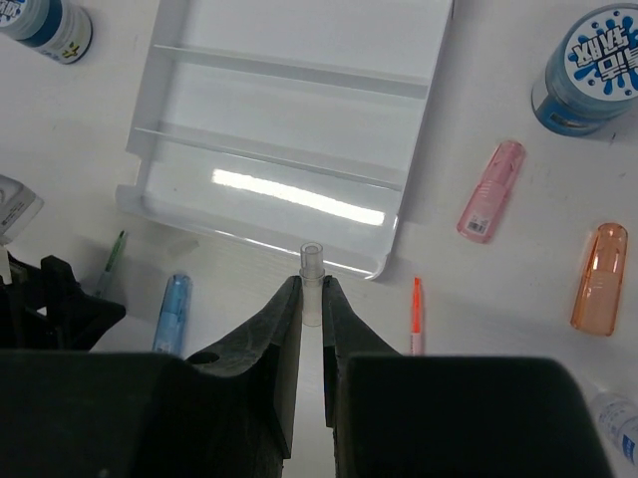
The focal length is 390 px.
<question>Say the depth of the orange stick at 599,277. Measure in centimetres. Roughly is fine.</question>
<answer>I'd say 29cm.</answer>
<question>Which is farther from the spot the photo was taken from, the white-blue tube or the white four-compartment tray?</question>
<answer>The more distant is the white four-compartment tray.</answer>
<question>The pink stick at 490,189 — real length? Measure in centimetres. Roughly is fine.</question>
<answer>Somewhere around 9cm.</answer>
